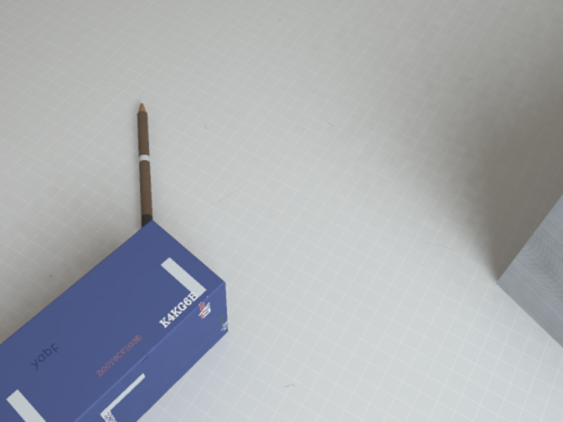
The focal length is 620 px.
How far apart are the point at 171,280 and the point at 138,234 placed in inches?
1.45

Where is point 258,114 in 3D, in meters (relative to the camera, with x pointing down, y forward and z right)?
(-0.079, 0.509, -0.019)

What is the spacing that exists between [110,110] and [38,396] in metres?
0.266

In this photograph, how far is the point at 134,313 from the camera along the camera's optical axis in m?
0.331

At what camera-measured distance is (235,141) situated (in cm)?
49.2

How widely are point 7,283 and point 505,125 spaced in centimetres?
39.8

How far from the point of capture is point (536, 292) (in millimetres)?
405

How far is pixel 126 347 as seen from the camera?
1.051 feet

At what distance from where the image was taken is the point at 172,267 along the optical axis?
347 millimetres

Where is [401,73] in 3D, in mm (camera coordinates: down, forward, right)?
(-118, 542, 103)

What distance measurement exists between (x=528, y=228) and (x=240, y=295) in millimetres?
214

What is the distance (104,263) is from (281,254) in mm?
135

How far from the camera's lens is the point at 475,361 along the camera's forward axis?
40.3cm

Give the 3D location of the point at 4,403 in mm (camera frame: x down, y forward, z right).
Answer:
(95, 301, -136)

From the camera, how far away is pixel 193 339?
0.361m

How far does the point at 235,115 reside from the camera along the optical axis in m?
0.507

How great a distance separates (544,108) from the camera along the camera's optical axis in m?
0.527

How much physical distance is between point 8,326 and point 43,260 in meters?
0.051
